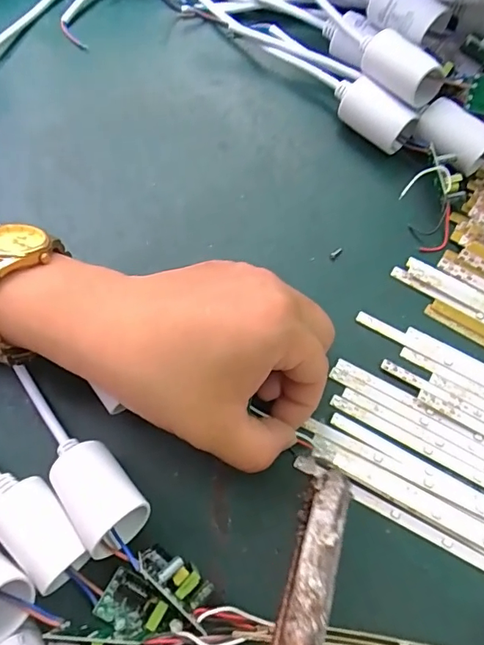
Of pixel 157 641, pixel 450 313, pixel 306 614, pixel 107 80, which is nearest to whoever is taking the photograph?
pixel 306 614

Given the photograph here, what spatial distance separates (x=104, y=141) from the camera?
0.32m

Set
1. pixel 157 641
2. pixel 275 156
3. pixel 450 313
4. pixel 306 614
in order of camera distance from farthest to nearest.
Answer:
pixel 275 156
pixel 450 313
pixel 157 641
pixel 306 614

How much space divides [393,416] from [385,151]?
6.29 inches

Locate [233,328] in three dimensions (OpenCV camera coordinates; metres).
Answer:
(-0.003, 0.002, 0.185)

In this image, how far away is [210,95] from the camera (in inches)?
12.84

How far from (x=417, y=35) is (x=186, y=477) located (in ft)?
0.91

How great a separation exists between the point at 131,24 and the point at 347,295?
10.24 inches

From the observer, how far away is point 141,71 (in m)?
0.34

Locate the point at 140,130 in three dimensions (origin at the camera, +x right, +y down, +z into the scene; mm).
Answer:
(-66, -126, 319)

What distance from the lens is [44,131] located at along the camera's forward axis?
0.33 m

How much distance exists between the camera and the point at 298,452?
0.24 m

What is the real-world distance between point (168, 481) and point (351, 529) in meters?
0.09

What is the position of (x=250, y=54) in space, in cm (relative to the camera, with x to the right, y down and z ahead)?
(0.6, -18.4, 33.6)

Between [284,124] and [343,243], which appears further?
[284,124]

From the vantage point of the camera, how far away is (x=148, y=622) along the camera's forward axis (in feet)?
0.65

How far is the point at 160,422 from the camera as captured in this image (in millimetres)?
200

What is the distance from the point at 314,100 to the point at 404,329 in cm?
16.4

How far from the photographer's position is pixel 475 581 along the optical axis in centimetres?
21.6

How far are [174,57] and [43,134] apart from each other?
0.344 feet

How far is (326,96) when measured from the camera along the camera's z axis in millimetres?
317

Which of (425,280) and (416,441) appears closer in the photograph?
(416,441)
